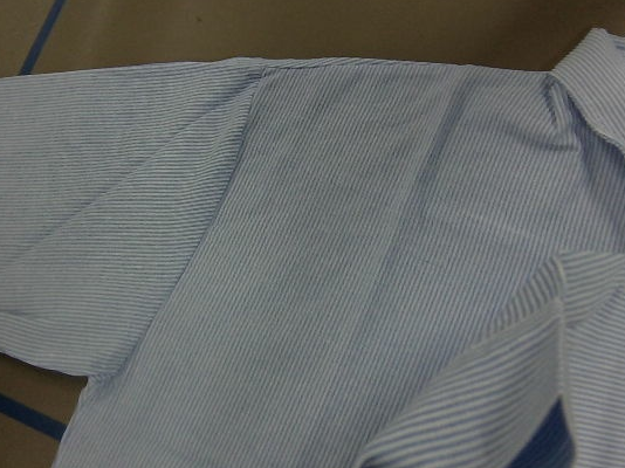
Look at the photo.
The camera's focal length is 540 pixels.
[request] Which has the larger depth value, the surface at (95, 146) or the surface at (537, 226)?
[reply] surface at (95, 146)
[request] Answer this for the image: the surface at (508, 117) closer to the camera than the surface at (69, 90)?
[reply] Yes
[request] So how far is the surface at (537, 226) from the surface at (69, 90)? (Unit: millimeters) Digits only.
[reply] 324
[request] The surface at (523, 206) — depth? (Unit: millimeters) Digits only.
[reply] 305
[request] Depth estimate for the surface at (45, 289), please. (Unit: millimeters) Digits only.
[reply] 348
